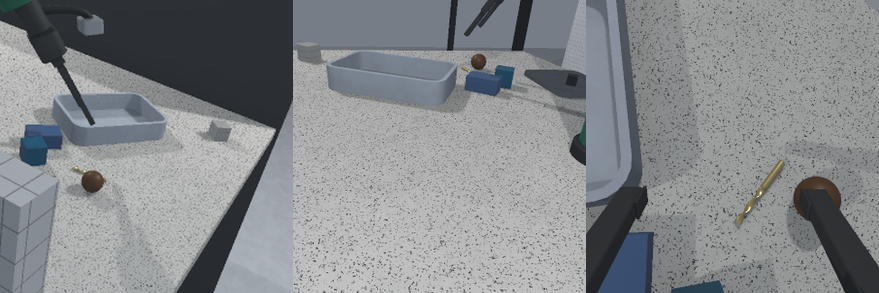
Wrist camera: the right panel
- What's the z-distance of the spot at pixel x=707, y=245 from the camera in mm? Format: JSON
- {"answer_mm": 238}
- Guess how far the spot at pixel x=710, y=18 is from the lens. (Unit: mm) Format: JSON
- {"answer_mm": 293}
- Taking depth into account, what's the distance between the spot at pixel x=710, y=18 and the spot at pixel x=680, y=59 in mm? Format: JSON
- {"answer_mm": 58}
